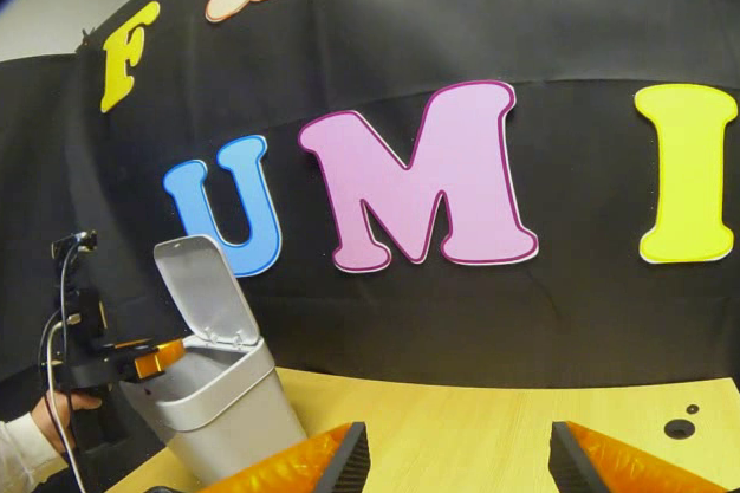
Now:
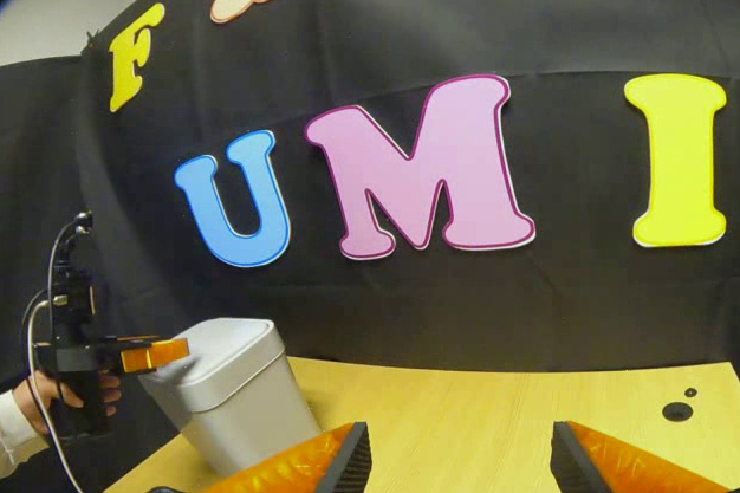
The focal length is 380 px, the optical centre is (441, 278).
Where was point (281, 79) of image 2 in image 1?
[276, 82]
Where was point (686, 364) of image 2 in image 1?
[687, 380]
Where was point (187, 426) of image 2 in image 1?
[173, 441]
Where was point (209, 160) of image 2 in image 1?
[199, 165]
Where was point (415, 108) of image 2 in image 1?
[415, 114]
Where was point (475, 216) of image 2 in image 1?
[476, 230]
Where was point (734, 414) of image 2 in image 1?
[736, 430]
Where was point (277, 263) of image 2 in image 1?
[267, 273]
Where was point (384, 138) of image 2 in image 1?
[381, 146]
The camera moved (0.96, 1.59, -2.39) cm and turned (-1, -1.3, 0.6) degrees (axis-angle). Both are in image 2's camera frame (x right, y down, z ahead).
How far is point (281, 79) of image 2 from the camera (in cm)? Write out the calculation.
Match in image 1: (276, 82)
Lens distortion: too large to triangulate
Depth ≈ 53.9 cm
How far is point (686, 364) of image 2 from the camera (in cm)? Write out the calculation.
Match in image 1: (687, 380)
Lens distortion: too large to triangulate
Depth ≈ 57.9 cm
